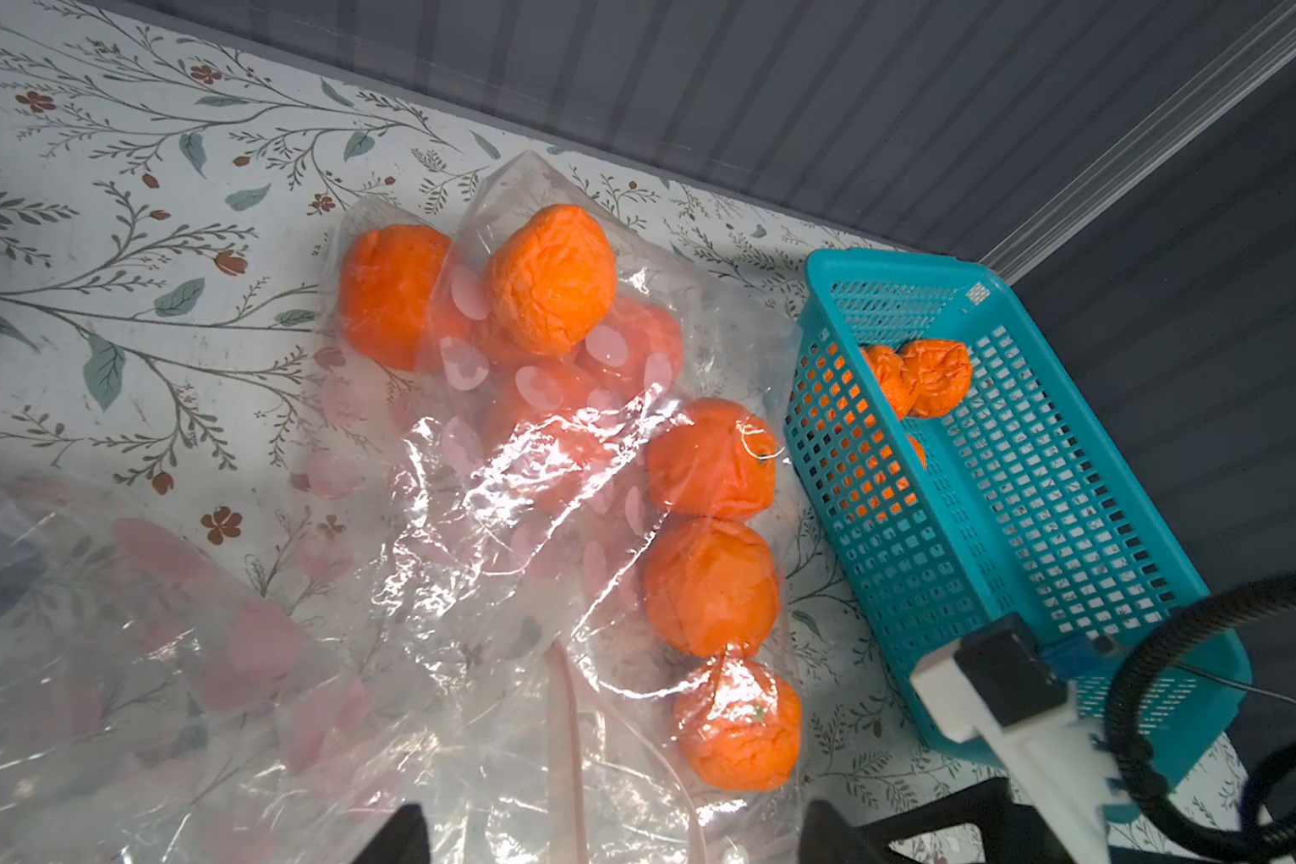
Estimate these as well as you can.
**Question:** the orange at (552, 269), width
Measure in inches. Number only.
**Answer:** 2.5

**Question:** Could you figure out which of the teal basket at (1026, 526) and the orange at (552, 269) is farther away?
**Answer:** teal basket

